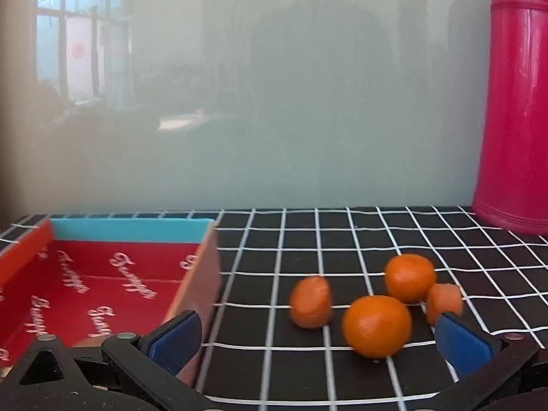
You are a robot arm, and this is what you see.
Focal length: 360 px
Prompt: Please work out how wide the tangerine near (x=377, y=324) is.
Response: 41 mm

